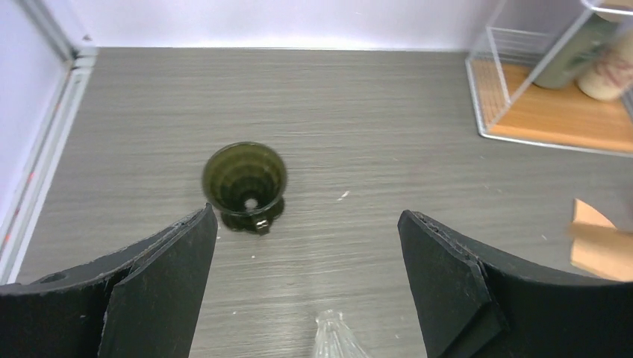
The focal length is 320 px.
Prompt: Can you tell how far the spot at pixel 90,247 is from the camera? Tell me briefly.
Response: Maybe 42.3 centimeters.

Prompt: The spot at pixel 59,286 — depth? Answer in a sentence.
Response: It's about 6.5 centimeters away.

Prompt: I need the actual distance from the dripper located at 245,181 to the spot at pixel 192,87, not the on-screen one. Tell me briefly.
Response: Around 23.7 centimeters.

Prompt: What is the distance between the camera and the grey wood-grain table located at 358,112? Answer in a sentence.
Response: It's roughly 57.4 centimeters from the lens.

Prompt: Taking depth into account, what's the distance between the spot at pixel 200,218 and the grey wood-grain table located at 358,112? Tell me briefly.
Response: roughly 48.0 centimeters

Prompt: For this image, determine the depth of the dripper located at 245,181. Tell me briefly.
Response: About 45.6 centimeters from the camera.

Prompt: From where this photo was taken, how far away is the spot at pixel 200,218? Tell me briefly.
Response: About 13.0 centimeters from the camera.

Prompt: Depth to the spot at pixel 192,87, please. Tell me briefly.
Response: 57.4 centimeters.

